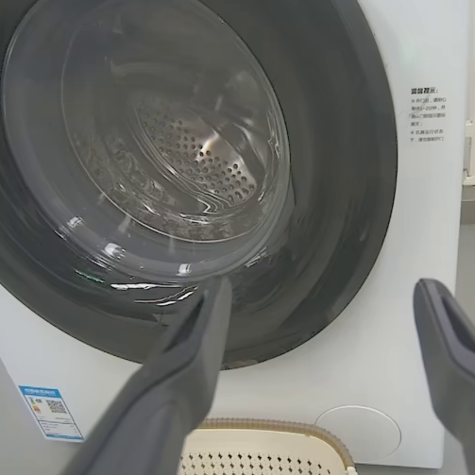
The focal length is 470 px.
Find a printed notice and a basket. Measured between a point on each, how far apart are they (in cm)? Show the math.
Printed notice: at (427, 103), depth ~ 38.1 cm
Basket: at (259, 466), depth ~ 54.1 cm
Gap across the image ~ 41.1 cm
Depth gap = 54.1 - 38.1 = 16.0 cm
Distance = sqrt(gap across the image**2 + depth gap**2) = sqrt(41.1**2 + 16.0**2) = 44.1 cm
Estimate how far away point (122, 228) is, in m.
0.509
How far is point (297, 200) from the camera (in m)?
0.411
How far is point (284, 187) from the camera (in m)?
0.431
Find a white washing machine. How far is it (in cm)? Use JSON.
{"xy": [159, 48], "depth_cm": 42.1}
